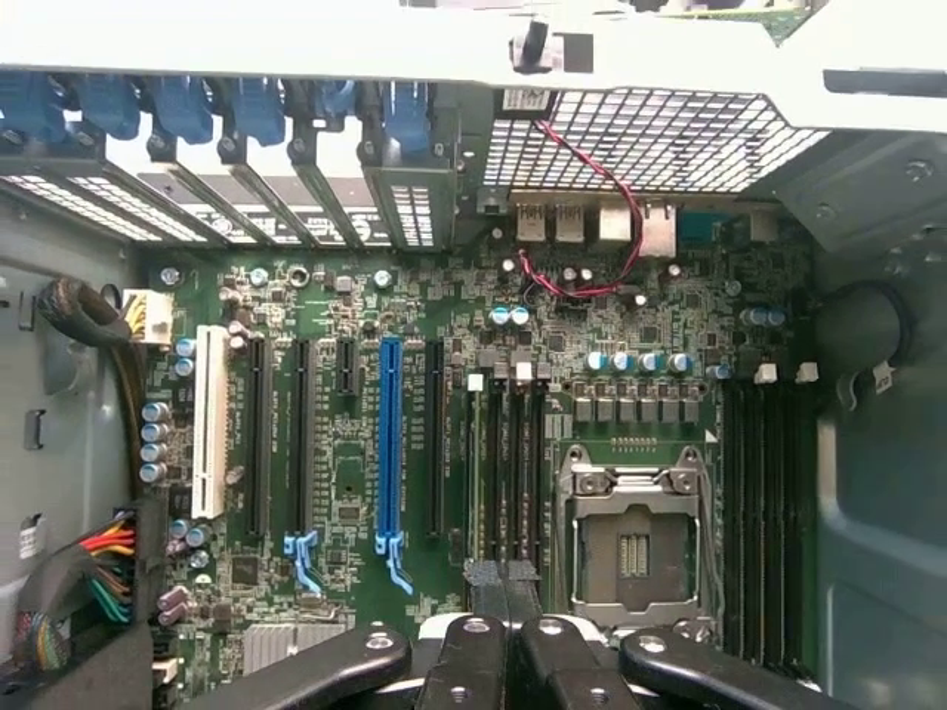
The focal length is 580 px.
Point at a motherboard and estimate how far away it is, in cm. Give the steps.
Pixel: (379, 422)
Endpoints: (142, 478), (724, 434)
Apparent size = sqrt((724 - 142)^2 + (478 - 434)^2) = 584 px
Actual size ≈ 27.4 cm
Depth = focal length * actual size / apparent size = 580 * 27.4 / 584 = 27.2 cm
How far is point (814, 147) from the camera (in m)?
0.200
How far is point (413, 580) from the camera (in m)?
0.274
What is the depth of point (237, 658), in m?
0.269
